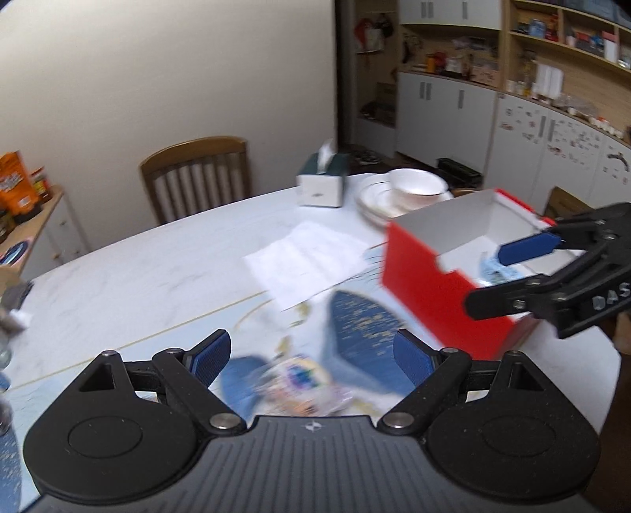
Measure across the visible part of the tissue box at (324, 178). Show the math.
Physical size ≈ 9.8 cm
Edges: (297, 177), (345, 180)
Size in pixels = √((345 − 297)² + (180 − 177)²) = 48 px
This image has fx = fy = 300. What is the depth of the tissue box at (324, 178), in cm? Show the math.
Distance = focal length × physical size ÷ size in pixels = 300 × 9.8 ÷ 48 = 61.2 cm
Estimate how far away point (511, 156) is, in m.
1.60
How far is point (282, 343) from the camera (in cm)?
36.2
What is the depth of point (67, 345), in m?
0.34
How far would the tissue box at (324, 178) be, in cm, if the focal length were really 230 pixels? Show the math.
Distance = focal length × physical size ÷ size in pixels = 230 × 9.8 ÷ 48 = 47.0 cm
